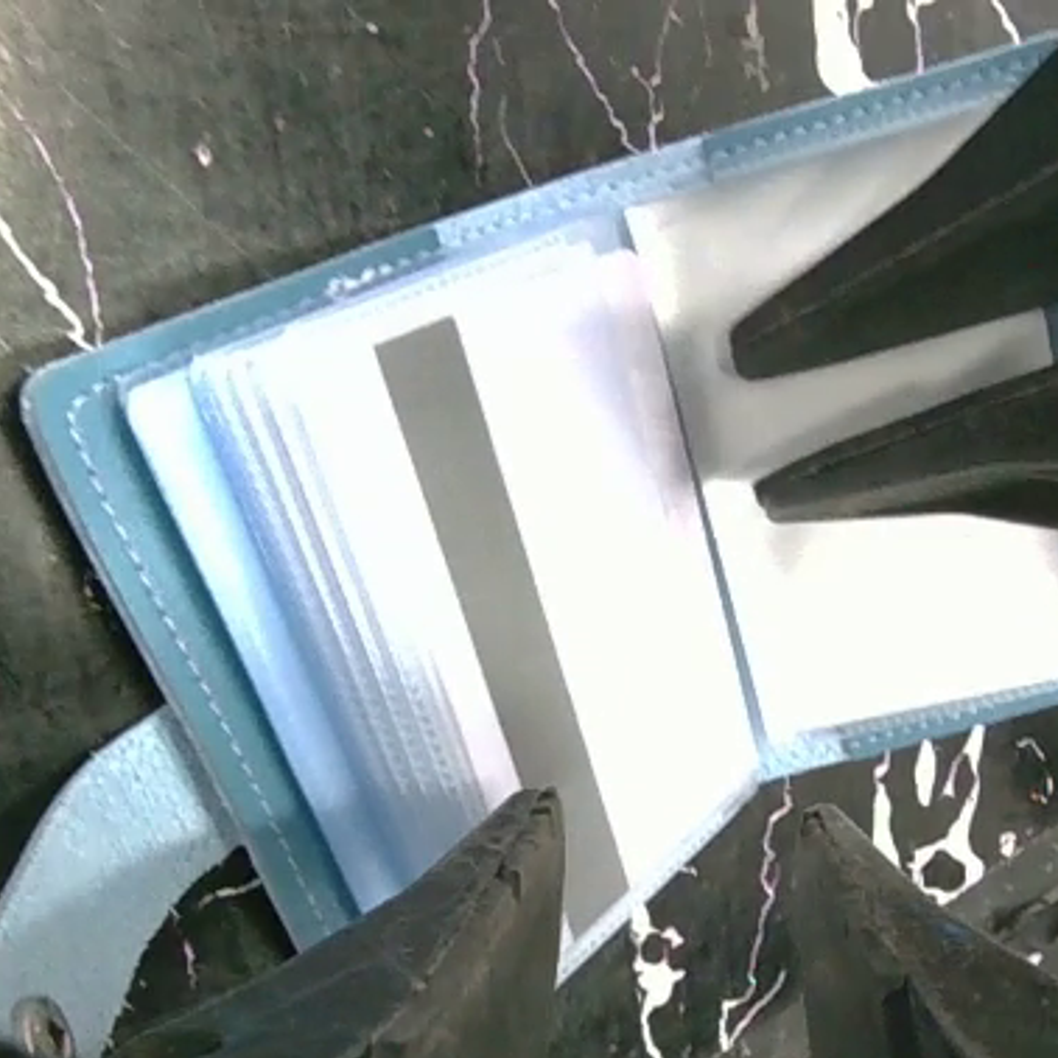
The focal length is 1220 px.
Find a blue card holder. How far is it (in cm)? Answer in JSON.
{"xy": [205, 432], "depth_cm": 13.5}
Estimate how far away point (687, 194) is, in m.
0.169
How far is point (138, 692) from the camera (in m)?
0.147
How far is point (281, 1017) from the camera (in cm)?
8.1
